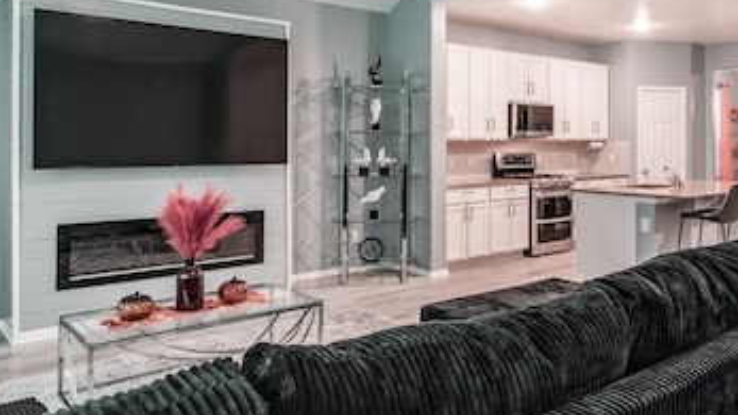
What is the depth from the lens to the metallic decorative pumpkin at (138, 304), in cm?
304.7
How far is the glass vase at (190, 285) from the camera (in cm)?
319.3
